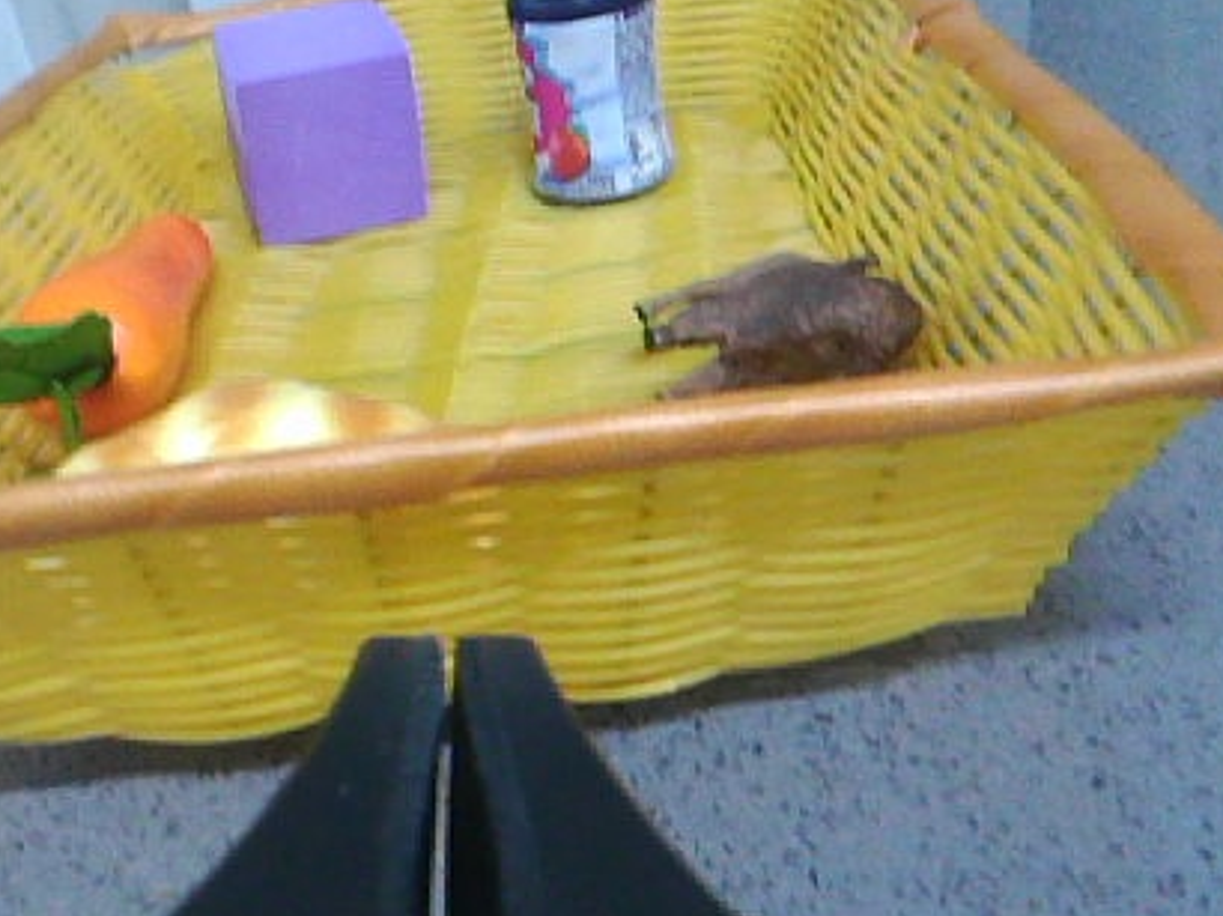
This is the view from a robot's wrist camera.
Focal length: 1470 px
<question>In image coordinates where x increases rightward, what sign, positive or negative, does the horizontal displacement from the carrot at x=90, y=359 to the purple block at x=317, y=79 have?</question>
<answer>Positive</answer>
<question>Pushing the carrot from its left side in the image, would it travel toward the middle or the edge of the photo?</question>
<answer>The middle</answer>
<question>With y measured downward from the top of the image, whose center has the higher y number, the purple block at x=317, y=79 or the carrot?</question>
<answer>The carrot</answer>
